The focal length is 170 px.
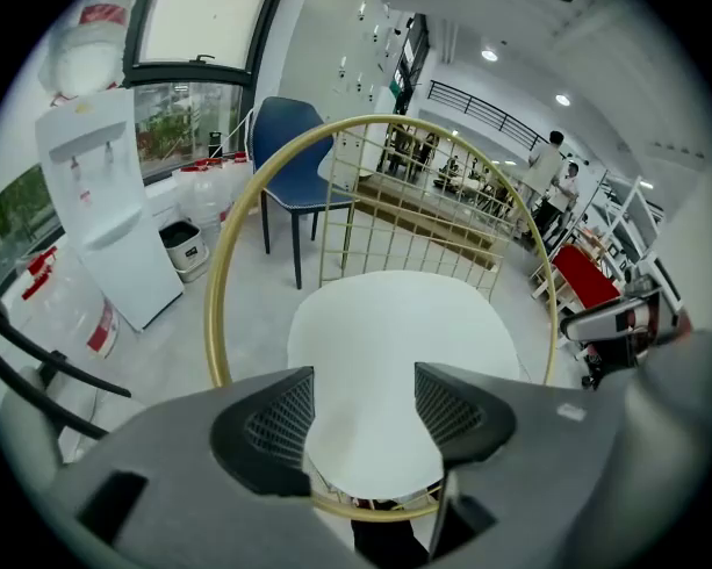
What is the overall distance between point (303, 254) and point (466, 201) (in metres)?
3.405

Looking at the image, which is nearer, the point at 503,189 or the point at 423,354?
the point at 423,354

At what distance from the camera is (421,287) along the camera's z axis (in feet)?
0.957

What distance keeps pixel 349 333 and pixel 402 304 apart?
100 millimetres

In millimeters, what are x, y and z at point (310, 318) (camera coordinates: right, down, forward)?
(-53, 40, 198)

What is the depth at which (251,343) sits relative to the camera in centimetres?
59.3

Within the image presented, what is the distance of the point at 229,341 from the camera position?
566mm

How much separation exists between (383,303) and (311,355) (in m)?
0.122

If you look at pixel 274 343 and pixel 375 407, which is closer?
pixel 375 407

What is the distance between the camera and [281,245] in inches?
40.46

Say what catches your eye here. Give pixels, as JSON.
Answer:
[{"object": "white water dispenser", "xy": [106, 209]}, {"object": "blue chair", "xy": [289, 138]}]

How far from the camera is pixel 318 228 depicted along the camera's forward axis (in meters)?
1.268

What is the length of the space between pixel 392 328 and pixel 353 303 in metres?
0.061

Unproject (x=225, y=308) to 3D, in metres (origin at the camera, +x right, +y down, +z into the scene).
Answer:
(-0.561, 0.103, 0.653)

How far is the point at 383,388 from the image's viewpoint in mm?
175

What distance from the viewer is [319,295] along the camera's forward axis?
0.716 feet

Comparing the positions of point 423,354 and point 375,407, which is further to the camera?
point 423,354

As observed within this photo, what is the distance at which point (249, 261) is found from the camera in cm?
86.8
